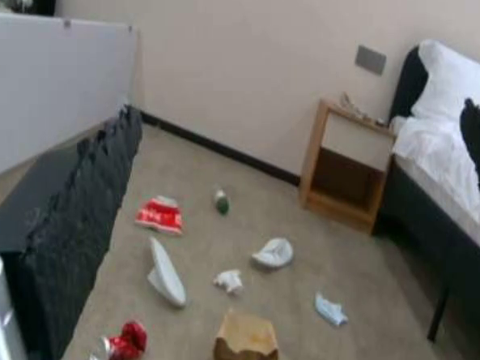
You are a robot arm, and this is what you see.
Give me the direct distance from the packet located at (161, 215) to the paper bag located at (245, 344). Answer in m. 0.579
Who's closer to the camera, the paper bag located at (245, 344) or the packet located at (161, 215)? paper bag
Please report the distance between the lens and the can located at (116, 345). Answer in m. 0.829
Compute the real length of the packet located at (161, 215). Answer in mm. 148
